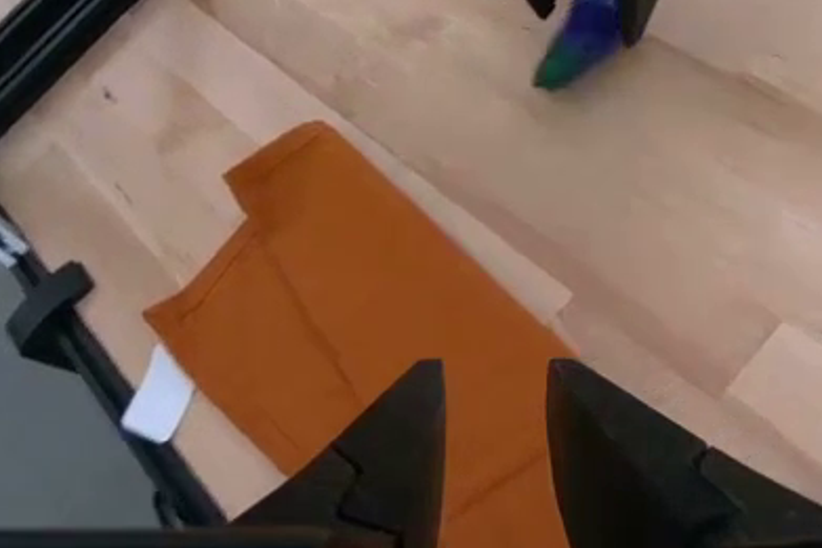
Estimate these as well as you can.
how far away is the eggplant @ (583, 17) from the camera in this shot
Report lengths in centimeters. 35.7
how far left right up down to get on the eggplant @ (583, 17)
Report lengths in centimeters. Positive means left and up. [-6.3, +5.5]
